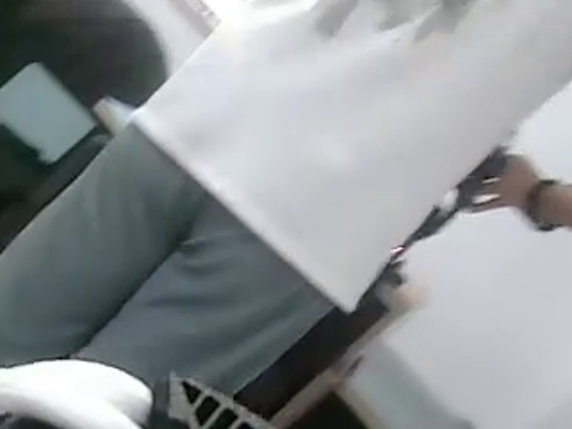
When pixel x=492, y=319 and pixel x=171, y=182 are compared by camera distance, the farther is pixel x=492, y=319.
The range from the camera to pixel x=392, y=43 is 0.87 meters.
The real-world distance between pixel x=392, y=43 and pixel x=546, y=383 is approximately 1.30 meters.
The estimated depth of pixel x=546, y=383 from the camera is 1.93 meters.
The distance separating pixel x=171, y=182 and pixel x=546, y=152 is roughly 1.41 meters.
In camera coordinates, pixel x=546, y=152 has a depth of 2.09 meters.
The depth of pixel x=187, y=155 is 0.91 meters.
